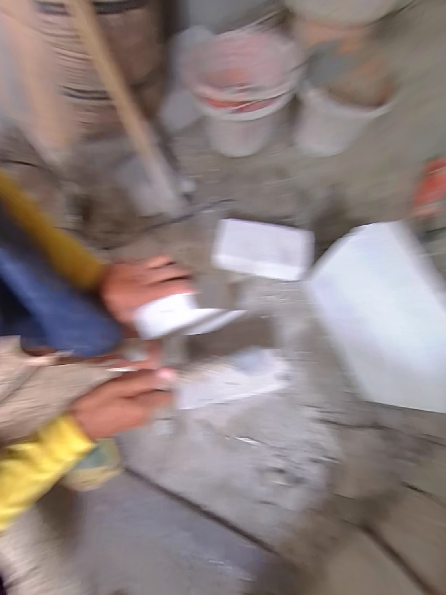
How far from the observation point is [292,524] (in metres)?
0.446

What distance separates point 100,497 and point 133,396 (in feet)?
1.065

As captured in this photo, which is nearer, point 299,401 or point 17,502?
point 17,502

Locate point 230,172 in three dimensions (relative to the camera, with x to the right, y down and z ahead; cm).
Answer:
(2.0, -35.7, 70.3)

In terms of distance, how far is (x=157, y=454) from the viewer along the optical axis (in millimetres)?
489

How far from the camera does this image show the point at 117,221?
0.645m

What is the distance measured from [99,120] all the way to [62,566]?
0.872 metres

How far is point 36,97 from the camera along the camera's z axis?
20.90 inches

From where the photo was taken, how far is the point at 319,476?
18.50 inches

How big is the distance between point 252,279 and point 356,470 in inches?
16.80

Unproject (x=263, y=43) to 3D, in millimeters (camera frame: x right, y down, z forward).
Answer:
(98, -624, 603)

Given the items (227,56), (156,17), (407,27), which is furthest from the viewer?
(407,27)

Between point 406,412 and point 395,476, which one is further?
point 406,412

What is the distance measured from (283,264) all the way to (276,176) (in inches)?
12.15

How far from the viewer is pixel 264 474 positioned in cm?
47.8

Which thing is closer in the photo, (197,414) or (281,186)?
(197,414)

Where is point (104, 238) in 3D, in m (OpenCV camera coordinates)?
(-0.306, -0.153, 0.632)

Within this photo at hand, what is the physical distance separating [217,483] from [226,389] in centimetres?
20.5

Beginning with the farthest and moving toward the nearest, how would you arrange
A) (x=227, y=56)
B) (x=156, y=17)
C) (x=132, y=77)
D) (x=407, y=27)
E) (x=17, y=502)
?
(x=407, y=27) → (x=227, y=56) → (x=132, y=77) → (x=156, y=17) → (x=17, y=502)

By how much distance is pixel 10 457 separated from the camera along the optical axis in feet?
0.862

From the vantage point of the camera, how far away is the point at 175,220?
0.644 m

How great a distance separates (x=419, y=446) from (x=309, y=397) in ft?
0.725

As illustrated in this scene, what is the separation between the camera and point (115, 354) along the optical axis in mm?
477
